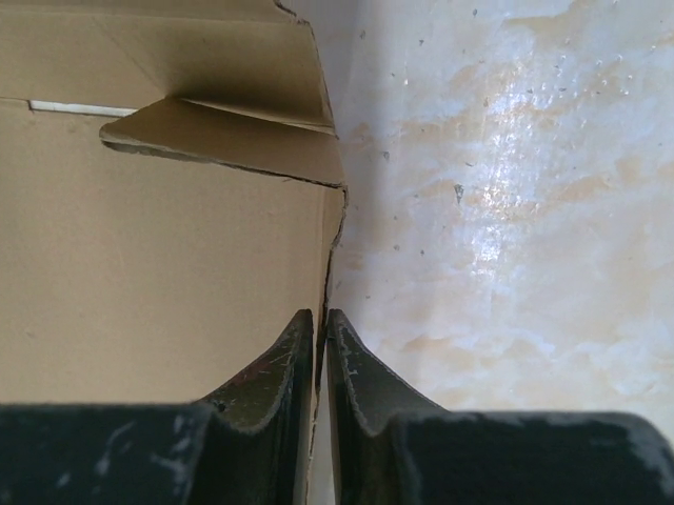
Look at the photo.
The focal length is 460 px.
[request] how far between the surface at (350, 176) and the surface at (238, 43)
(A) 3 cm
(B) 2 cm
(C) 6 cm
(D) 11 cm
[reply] C
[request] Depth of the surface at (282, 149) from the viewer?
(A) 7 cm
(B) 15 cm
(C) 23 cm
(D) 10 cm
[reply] B
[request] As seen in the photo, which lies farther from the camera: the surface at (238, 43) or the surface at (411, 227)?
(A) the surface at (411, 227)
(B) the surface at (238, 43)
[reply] A
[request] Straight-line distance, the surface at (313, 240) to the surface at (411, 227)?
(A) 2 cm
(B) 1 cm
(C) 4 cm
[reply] C
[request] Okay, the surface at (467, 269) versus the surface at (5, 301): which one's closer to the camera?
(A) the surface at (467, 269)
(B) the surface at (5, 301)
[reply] A
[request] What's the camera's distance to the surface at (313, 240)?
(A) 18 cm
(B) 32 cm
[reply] A
